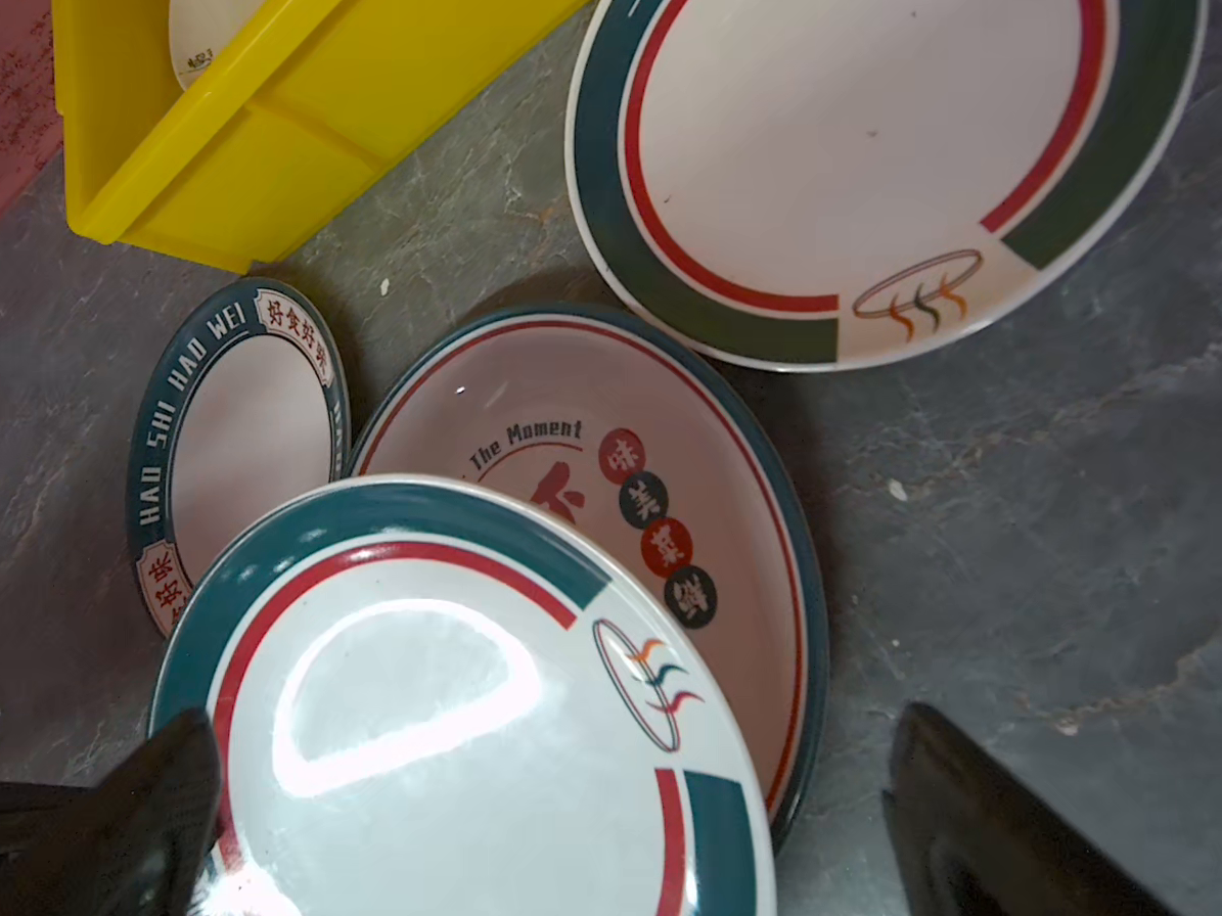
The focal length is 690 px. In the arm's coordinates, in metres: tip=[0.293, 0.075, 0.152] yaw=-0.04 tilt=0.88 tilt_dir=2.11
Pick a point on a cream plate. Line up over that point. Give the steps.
Cream plate: at (558, 406)
Where the gripper would land: (708, 688)
Offset right in the image ≈ -0.078 m
Offset up in the image ≈ 0.074 m
Image right, in the arm's axes = (cos(yaw), sin(yaw)) = (cos(-0.04), sin(-0.04)) = (0.999, -0.040)
Image up, in the arm's axes = (-sin(yaw), cos(yaw)) = (0.040, 0.999)
Move = offset right × image right + offset up × image up = -0.078 × (0.999, -0.040) + 0.074 × (0.040, 0.999) = (-0.075, 0.077) m
Goal = tip + move = (0.293, 0.075) + (-0.075, 0.077) = (0.218, 0.152) m
Length of the move = √((-0.075)² + 0.077²) = 0.107 m
Lined up already (within 0.02 m)? 0.107 ≥ 0.02, so no
